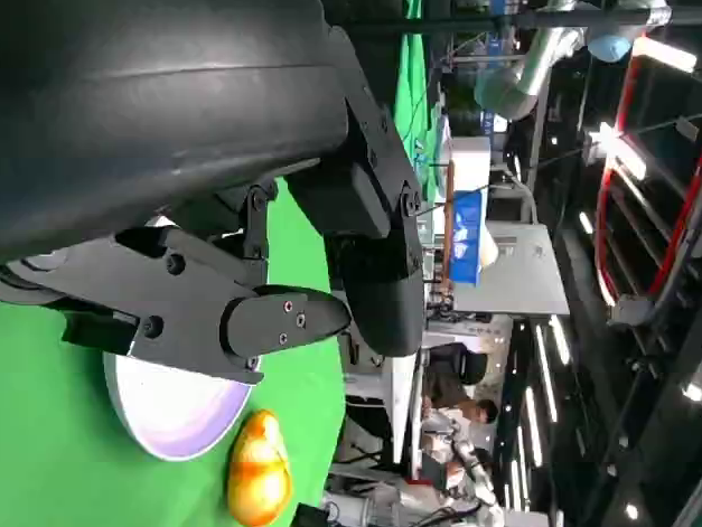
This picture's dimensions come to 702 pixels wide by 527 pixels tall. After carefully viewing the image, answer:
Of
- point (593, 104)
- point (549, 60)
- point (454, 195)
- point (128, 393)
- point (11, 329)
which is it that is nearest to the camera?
point (11, 329)

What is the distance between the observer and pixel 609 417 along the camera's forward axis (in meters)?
4.08

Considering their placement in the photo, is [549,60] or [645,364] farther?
[645,364]

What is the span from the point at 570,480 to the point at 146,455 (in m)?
5.51

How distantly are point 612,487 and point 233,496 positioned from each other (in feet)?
15.94

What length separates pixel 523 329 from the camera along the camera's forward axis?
17.182 ft

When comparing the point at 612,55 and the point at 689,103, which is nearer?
the point at 612,55

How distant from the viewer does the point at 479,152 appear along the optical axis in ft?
6.96

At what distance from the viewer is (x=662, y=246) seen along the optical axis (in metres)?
4.15

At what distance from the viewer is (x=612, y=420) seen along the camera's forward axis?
4.06 meters

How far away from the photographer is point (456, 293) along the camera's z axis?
4.746ft

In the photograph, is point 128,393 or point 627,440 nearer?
point 128,393

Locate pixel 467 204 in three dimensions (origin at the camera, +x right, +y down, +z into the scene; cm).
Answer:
(28.9, -14.8, 109.5)

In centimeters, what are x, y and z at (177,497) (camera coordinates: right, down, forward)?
(-13.3, 18.0, 33.4)

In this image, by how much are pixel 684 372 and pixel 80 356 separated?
12.992 feet

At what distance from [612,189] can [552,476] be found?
328.2 cm

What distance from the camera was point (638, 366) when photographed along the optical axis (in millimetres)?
3812

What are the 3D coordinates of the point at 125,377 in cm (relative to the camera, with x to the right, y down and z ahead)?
(-13.3, 6.8, 26.1)

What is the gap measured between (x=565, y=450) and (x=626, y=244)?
2.36 m

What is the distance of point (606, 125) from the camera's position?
513.5 cm

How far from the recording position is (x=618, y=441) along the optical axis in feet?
12.76

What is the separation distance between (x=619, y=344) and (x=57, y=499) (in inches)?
203.30

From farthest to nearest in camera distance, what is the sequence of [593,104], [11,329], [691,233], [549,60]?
[593,104]
[691,233]
[549,60]
[11,329]
